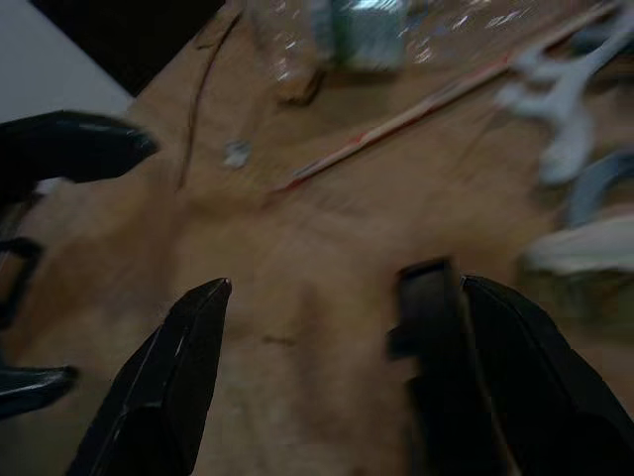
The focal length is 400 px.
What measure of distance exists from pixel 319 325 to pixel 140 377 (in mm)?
131

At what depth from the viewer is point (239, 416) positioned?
0.190 m

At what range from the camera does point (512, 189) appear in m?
0.185

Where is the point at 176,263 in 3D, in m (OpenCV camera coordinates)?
(-0.090, 0.020, 0.265)

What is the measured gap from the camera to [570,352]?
0.077 meters

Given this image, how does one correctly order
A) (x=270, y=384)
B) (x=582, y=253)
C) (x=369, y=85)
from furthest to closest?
(x=369, y=85), (x=270, y=384), (x=582, y=253)

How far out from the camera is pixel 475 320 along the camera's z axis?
0.334ft

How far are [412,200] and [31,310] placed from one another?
0.984 ft

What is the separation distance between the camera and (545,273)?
161 millimetres

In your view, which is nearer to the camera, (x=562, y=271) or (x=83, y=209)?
(x=562, y=271)

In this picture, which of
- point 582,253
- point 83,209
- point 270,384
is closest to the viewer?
point 582,253

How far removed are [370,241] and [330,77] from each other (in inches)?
5.50

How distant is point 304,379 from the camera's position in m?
0.186

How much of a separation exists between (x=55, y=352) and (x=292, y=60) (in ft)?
0.831

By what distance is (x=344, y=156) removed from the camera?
242 millimetres

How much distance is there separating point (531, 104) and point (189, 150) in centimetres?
24.2

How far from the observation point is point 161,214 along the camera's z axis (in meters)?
0.300

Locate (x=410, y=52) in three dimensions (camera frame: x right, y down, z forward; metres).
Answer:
(0.057, -0.109, 0.246)

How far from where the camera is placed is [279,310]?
8.29 inches

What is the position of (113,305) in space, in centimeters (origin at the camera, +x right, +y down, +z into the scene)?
(-13.5, 4.9, 27.3)

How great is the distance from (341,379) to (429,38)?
20.0cm

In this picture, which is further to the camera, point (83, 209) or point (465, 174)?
point (83, 209)
